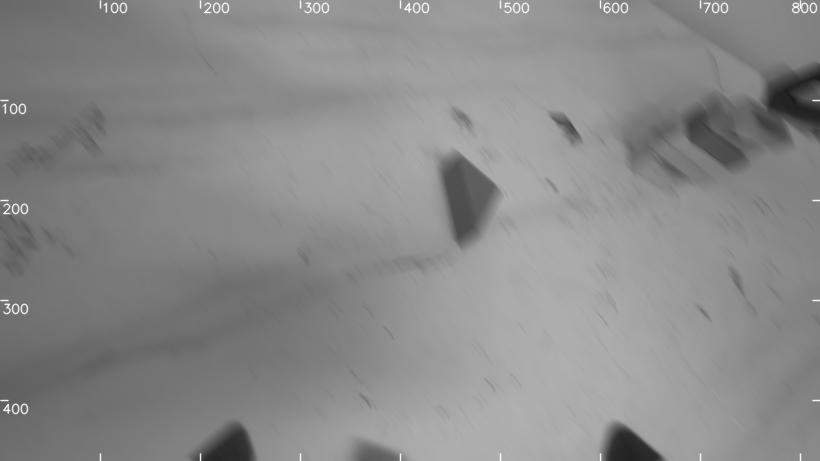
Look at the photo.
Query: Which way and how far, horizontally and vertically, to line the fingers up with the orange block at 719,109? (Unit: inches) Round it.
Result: Shift it 10in right and 2in up.
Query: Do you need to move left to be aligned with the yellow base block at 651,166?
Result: no
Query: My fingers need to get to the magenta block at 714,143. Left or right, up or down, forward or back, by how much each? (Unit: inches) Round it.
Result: About 10in right, 1in up and 10in forward.
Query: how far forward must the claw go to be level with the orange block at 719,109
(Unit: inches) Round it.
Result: Looks like 10in.
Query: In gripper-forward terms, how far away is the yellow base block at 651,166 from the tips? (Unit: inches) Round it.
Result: Approx. 12in.
